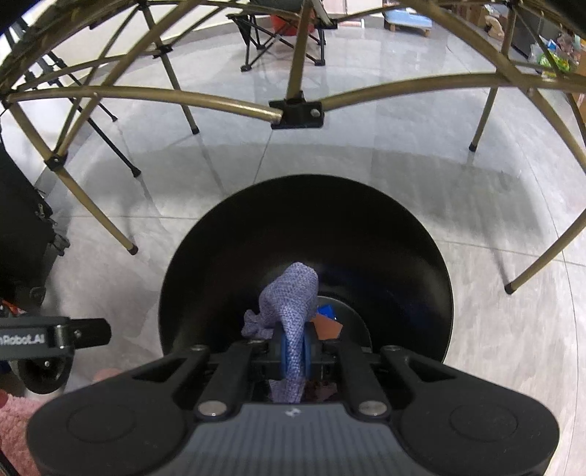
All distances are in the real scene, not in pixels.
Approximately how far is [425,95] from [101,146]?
1247 millimetres

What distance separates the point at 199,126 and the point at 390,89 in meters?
0.743

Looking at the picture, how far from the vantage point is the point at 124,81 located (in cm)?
120.0

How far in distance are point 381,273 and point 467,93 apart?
1011 millimetres

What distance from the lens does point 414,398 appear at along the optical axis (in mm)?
57

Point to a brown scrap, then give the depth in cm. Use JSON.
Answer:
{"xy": [325, 327], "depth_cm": 37.4}

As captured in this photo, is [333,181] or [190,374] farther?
[333,181]

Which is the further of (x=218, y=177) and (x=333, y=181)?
(x=218, y=177)

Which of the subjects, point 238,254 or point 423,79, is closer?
point 423,79

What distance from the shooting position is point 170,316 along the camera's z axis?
0.639 ft

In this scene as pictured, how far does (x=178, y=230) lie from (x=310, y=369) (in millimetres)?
555

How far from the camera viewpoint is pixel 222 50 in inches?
43.94

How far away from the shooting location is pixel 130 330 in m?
0.471

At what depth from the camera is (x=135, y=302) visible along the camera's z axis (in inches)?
19.61

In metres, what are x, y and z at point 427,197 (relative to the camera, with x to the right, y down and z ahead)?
(0.293, -0.149, 0.538)

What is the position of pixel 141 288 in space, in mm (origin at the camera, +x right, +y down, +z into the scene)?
(-323, 50, 510)

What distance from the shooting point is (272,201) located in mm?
246

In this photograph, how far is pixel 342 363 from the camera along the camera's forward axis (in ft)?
0.261
